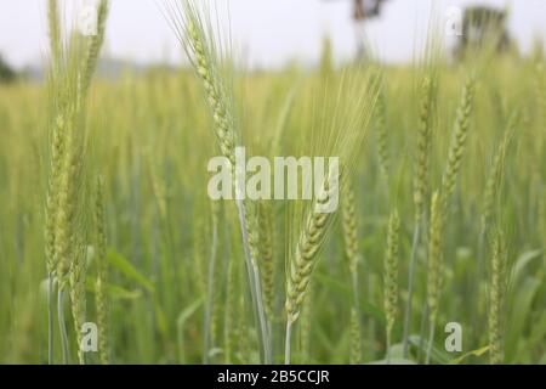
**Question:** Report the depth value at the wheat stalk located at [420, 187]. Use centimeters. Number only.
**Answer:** 70.0

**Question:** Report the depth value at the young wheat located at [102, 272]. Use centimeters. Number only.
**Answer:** 67.9

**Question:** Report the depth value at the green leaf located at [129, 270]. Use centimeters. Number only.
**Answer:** 89.2

